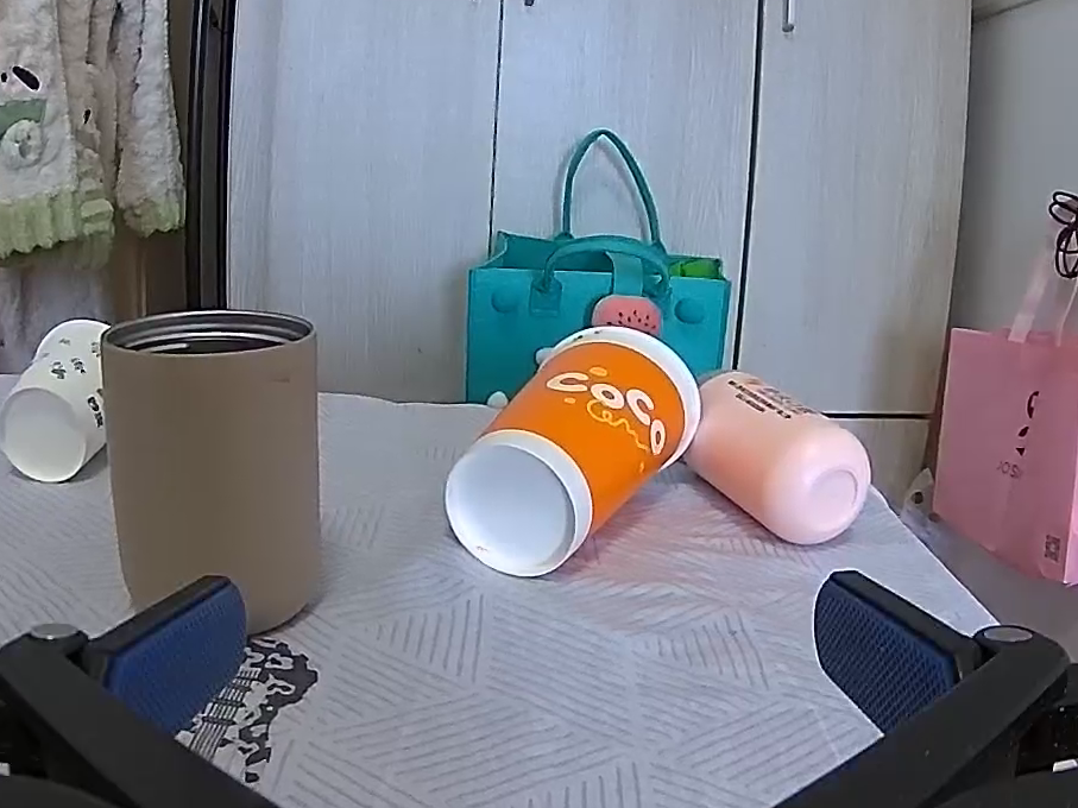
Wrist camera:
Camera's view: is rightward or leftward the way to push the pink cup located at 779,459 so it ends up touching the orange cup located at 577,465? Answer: Leftward.
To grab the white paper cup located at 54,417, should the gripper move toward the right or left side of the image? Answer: Left.
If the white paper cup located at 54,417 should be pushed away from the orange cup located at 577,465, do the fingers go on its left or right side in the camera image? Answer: Right.
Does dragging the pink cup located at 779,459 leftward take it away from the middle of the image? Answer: No.
